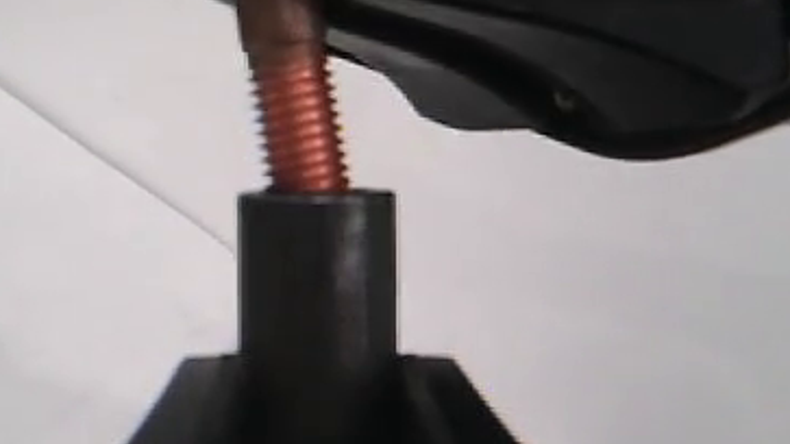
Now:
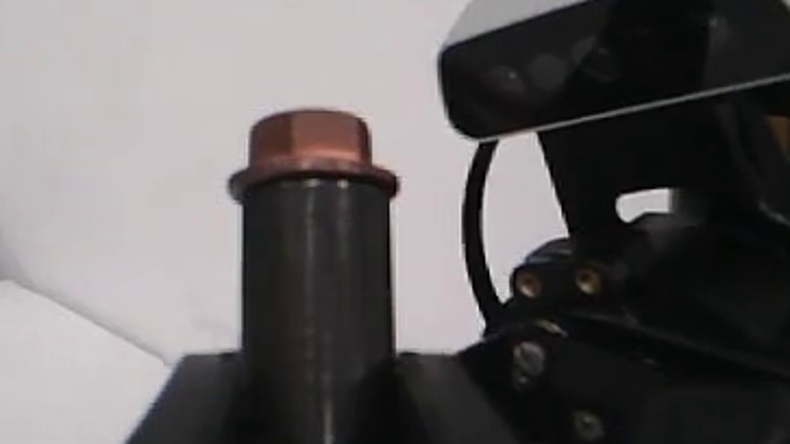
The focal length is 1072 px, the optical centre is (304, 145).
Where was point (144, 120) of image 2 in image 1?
out of view
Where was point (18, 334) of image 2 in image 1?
out of view
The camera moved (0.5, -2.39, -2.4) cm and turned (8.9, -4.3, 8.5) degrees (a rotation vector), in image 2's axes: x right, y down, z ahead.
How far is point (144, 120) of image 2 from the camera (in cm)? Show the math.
In image 1: out of view, so can't triangulate
Depth by eye ≈ 77.3 cm
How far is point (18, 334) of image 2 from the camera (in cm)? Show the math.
In image 1: out of view, so can't triangulate
Depth by eye ≈ 76.7 cm
